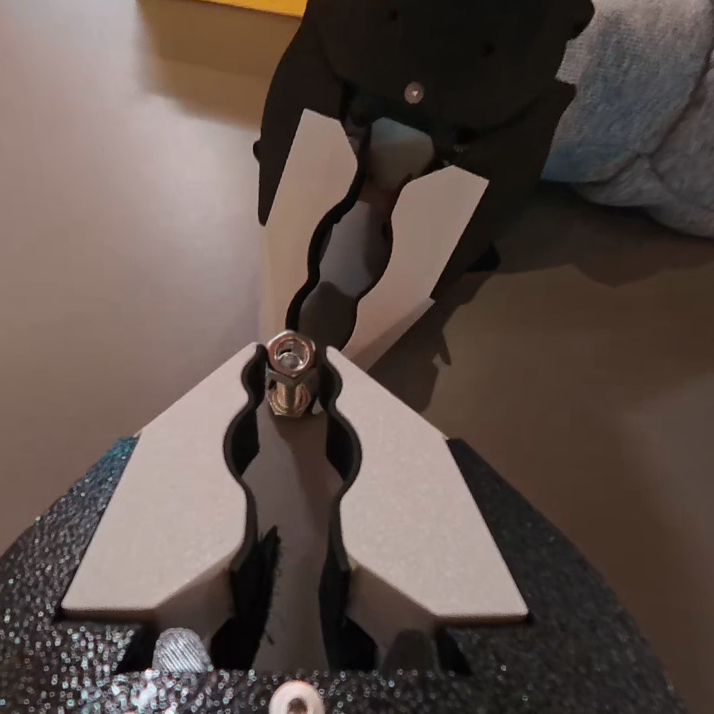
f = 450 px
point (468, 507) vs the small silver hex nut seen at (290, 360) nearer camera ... point (468, 507)
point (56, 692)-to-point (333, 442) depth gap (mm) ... 61
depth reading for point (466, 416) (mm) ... 197
